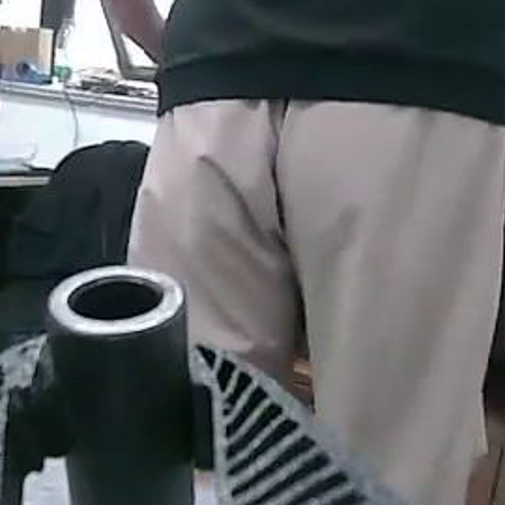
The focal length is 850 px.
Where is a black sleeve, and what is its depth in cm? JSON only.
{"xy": [124, 425], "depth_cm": 11.8}
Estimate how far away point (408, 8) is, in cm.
70.1
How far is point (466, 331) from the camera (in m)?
0.73
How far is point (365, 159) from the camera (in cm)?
70.3
